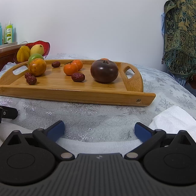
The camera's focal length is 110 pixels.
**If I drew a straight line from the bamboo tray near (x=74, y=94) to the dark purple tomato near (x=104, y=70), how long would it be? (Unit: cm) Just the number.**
9.0

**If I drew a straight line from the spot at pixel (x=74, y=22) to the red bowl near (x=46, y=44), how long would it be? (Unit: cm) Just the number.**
23.5

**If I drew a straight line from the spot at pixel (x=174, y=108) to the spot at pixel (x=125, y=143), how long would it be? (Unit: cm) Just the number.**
13.4

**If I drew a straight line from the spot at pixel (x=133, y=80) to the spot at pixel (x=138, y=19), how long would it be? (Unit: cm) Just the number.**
57.0

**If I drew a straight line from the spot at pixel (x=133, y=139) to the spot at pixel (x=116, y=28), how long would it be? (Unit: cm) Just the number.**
66.4

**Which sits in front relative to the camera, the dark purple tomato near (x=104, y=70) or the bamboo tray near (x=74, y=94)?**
bamboo tray

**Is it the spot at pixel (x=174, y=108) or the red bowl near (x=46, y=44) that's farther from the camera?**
red bowl near (x=46, y=44)

